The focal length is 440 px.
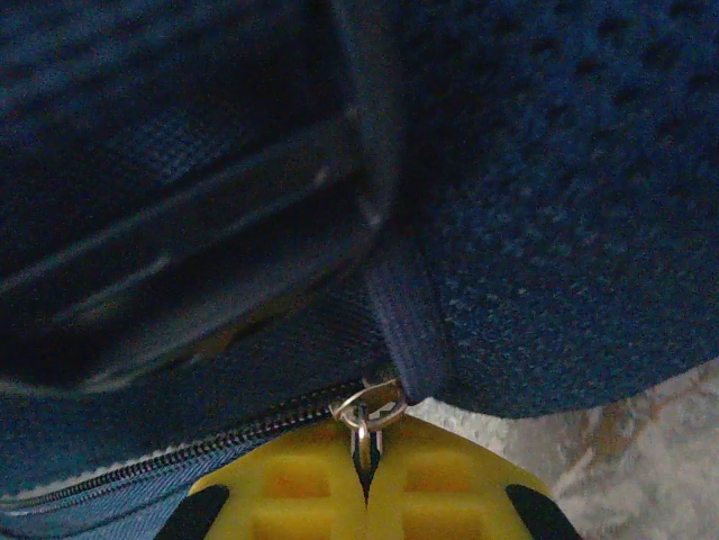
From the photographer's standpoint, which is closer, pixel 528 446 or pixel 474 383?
pixel 474 383

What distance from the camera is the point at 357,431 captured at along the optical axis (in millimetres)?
75

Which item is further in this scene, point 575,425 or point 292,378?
point 575,425

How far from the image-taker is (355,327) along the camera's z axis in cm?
6.8

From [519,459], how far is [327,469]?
0.320ft

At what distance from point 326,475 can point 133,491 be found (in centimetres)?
4.4

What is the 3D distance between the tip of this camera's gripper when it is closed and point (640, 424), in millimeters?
93

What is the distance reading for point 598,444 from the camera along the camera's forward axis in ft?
0.44

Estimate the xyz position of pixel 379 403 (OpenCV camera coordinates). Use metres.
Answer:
(0.003, 0.023, 0.076)

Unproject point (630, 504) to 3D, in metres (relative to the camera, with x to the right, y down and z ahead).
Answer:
(0.078, 0.067, 0.125)

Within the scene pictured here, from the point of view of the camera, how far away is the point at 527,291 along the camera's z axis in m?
0.07

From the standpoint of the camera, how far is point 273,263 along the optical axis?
0.06 metres

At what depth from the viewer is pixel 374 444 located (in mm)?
75

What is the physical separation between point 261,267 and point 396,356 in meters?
0.03

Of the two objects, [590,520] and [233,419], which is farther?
[590,520]

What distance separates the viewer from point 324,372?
7.3 cm

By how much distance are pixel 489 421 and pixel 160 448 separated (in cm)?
11.1

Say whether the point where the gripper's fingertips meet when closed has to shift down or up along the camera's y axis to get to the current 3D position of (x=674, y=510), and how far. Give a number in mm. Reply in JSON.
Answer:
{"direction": "down", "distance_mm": 31}

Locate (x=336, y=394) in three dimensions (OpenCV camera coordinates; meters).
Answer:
(-0.004, 0.021, 0.075)

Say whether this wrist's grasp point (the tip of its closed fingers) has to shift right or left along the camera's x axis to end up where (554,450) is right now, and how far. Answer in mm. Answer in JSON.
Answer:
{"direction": "right", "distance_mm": 61}

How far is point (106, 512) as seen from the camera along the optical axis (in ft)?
0.30

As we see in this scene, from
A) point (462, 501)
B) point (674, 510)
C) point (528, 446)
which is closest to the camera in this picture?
point (462, 501)

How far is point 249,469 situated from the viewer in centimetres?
6.9

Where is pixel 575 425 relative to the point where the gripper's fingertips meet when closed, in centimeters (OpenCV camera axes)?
(6.8, 1.4, 4.6)

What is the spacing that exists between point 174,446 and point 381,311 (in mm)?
46

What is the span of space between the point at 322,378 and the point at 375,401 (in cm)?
1.0

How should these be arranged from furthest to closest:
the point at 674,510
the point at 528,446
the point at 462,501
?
the point at 528,446 → the point at 674,510 → the point at 462,501
